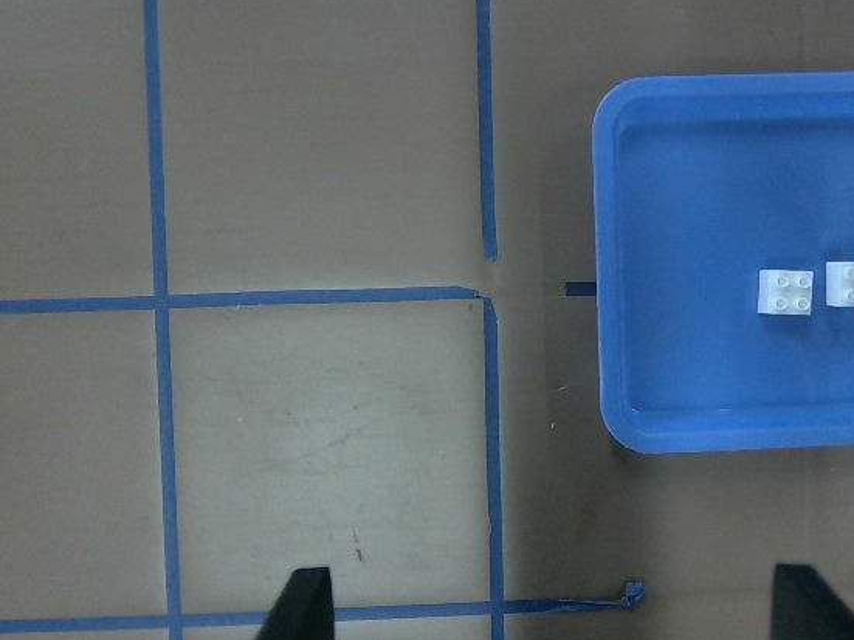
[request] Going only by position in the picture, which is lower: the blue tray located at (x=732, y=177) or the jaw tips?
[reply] The jaw tips
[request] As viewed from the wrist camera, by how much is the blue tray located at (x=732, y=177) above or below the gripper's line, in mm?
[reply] up: 117
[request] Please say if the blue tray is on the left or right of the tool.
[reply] right
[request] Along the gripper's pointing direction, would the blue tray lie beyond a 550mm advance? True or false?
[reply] False
